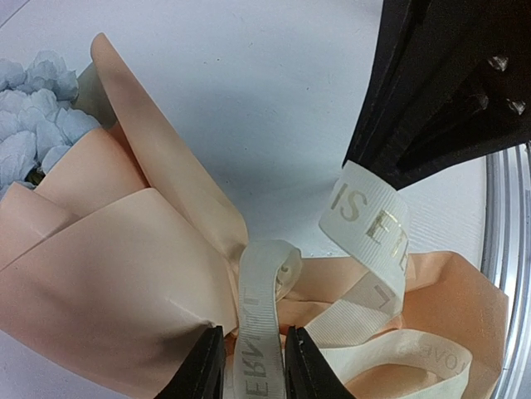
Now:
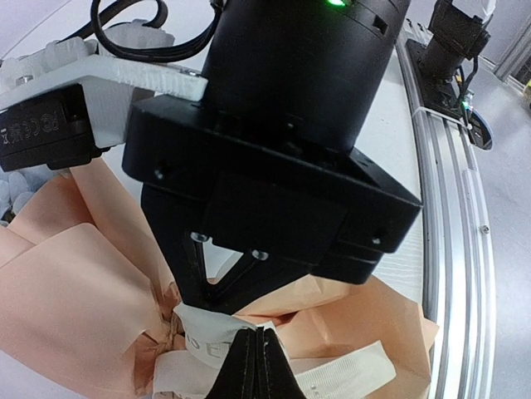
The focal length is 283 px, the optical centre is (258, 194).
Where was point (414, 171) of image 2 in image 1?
[483, 182]
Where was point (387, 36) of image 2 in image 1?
moved
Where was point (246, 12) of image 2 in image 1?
moved
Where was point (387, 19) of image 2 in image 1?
moved
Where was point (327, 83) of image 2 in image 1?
moved
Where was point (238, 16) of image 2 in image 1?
moved
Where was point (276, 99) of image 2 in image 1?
out of view
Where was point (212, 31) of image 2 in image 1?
moved
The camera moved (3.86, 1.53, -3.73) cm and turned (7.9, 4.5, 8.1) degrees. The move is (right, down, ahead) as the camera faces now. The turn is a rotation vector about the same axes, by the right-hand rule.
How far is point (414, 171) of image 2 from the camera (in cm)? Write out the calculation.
In image 1: (483, 182)
Lens distortion: too large to triangulate
Depth ≈ 29.6 cm
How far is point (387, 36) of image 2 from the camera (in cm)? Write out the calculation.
In image 1: it moved, so can't triangulate
Depth ≈ 6.4 cm
